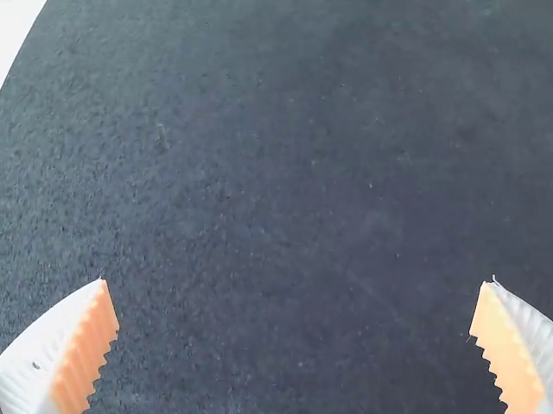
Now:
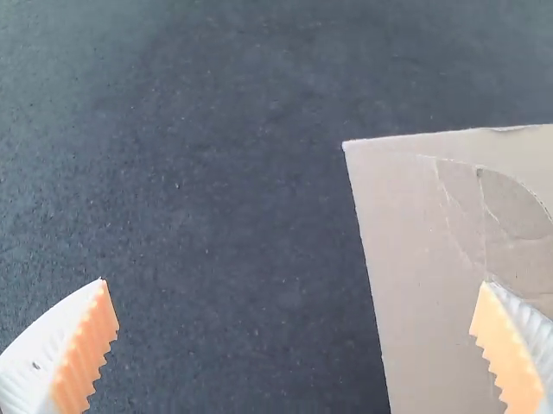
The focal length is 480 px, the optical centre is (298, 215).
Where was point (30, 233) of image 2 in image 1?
[202, 210]
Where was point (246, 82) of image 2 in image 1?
[435, 94]
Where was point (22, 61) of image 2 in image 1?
[190, 31]
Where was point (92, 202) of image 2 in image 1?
[278, 188]
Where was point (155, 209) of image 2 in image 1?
[347, 205]
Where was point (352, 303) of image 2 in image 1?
hidden
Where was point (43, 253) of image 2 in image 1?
[217, 233]
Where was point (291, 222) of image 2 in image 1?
[476, 237]
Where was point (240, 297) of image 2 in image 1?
[426, 303]
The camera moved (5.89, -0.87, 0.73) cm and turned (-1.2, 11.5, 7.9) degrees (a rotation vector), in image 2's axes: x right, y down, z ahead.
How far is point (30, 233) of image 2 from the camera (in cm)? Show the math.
Match in image 1: (202, 210)
Lens distortion: too large to triangulate
Depth ≈ 26.7 cm
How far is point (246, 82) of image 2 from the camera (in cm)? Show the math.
Match in image 1: (435, 94)
Lens distortion: too large to triangulate
Depth ≈ 34.2 cm
